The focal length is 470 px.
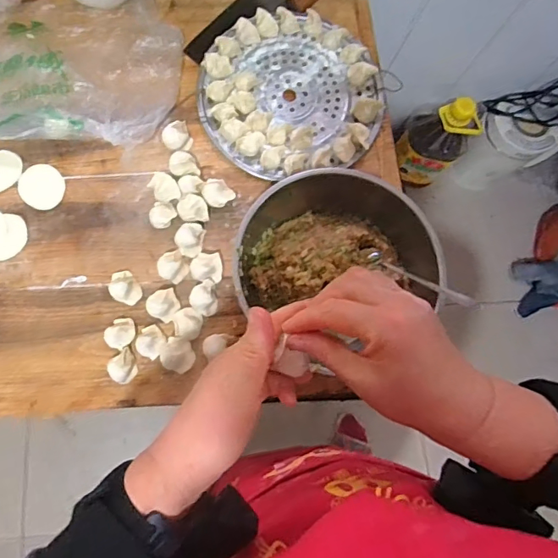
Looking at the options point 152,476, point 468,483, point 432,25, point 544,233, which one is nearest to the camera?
point 152,476

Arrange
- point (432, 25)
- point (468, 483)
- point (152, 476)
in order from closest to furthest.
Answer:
1. point (152, 476)
2. point (468, 483)
3. point (432, 25)

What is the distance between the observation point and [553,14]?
1.020 m

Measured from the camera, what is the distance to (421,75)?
1.181 m

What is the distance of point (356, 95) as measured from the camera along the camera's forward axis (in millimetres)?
696

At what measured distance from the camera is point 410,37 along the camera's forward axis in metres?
1.057

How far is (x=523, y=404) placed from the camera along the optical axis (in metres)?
0.327

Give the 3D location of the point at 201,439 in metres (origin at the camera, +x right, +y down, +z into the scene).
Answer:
(-0.048, 0.096, 0.293)

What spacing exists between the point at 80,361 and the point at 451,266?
4.045 ft

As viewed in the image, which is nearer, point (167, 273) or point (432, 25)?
point (167, 273)

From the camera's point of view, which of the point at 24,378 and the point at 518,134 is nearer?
the point at 24,378

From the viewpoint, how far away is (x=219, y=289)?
61.1 cm

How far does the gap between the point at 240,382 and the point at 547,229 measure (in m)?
1.383

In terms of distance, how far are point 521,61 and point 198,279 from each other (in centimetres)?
102.7

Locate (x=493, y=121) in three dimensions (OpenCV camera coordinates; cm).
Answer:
(53.5, -40.3, 124.9)

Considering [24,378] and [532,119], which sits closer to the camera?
[24,378]

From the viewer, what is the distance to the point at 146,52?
2.106 ft

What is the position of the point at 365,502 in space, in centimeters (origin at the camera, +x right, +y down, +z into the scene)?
(5.0, 13.3, 30.6)

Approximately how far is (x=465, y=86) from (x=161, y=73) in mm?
885

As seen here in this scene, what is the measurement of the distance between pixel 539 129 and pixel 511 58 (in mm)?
195

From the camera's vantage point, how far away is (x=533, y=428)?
31.2 cm

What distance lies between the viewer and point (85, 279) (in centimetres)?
59.3

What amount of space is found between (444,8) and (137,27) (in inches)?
25.35
